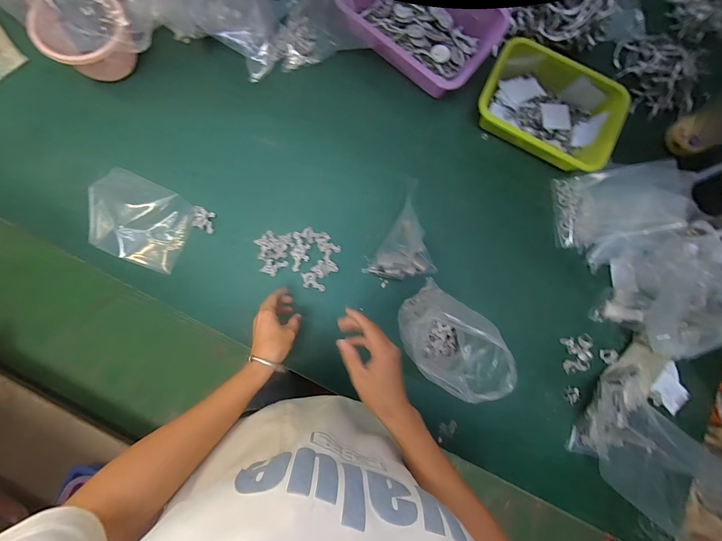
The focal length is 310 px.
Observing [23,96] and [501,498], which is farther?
[501,498]

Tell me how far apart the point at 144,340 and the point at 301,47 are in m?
1.237

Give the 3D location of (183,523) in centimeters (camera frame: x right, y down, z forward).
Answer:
(-10.1, 14.4, 17.9)

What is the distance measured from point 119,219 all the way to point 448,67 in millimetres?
723

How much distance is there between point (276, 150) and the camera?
641 millimetres

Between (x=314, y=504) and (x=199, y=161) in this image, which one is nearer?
(x=314, y=504)

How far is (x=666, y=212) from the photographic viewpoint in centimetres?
54.8

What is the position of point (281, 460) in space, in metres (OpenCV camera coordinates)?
(-0.057, 0.136, 0.224)

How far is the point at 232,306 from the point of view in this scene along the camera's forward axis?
1.997 feet

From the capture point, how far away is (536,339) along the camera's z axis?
61.5 cm

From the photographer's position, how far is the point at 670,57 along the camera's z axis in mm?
665

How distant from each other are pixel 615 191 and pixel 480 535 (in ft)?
2.114

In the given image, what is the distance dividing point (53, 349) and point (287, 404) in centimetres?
137.2

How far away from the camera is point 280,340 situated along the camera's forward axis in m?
0.429

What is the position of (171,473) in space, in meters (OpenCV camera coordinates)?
(-0.193, 0.208, 0.320)

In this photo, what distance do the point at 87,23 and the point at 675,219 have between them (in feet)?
3.436

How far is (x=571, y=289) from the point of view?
62.4 cm

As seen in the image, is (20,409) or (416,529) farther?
(20,409)

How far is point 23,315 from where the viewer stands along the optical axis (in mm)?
1227

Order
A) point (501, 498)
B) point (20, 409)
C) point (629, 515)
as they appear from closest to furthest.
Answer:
point (629, 515) < point (20, 409) < point (501, 498)

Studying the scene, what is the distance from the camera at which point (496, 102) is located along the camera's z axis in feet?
2.098

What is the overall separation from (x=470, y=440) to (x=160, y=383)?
3.902 feet

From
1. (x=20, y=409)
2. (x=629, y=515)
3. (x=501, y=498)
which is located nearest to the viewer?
(x=629, y=515)
